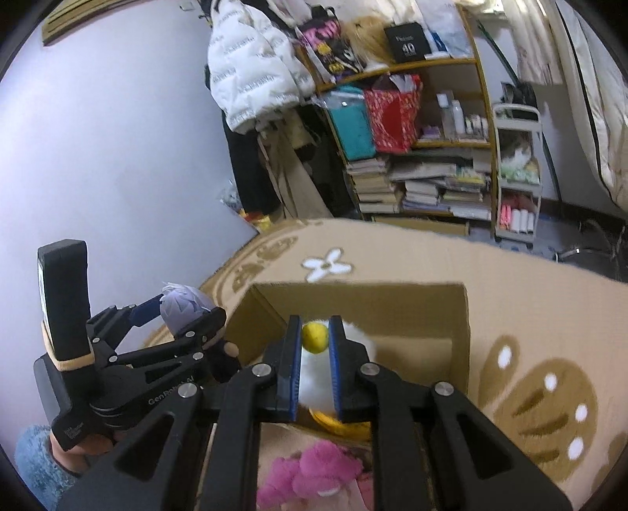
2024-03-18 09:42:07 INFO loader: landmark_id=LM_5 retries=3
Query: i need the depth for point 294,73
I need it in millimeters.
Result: 725 mm
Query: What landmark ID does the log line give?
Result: The landmark ID is LM_5.
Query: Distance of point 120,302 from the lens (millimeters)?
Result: 953 mm
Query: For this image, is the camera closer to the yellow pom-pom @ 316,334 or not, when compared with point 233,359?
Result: yes
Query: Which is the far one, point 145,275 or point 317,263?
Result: point 145,275
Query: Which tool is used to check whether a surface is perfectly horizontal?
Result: A spirit level
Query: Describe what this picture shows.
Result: Two grippers are held over an open cardboard box on a patterned beige blanket, with a cluttered shelf and hanging clothes in the background.
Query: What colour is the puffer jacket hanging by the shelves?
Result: White
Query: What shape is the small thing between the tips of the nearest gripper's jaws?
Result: It is round, like a little ball.
